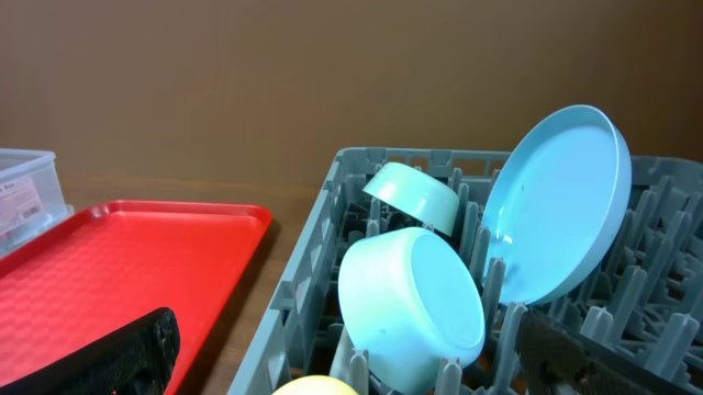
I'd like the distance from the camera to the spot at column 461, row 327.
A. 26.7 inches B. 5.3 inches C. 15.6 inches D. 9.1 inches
D
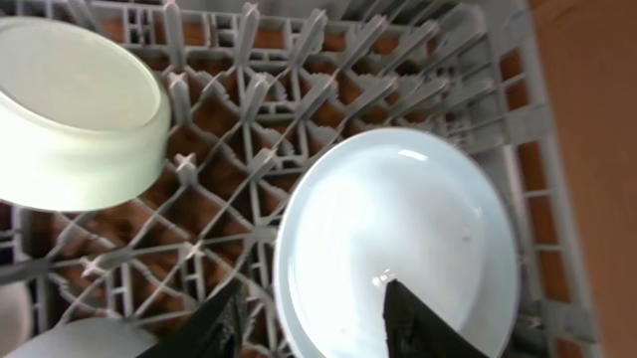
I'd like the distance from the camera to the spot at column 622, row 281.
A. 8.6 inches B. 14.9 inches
B
